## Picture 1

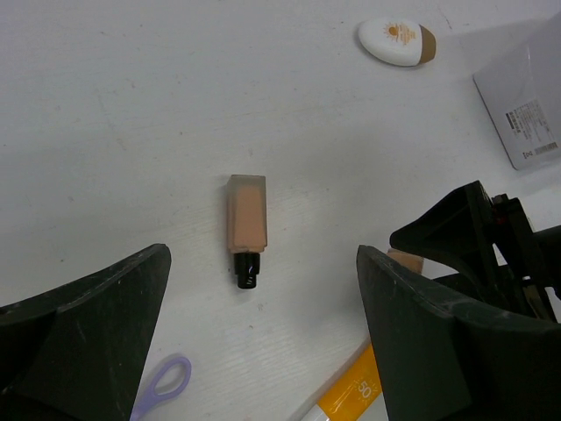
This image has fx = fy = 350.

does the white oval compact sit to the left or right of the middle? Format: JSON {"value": "right"}
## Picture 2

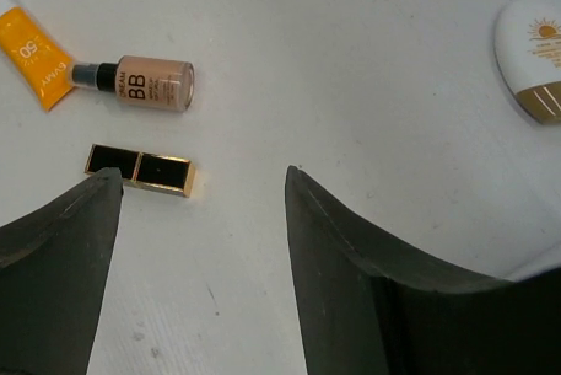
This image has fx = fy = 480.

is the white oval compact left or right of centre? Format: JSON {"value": "right"}
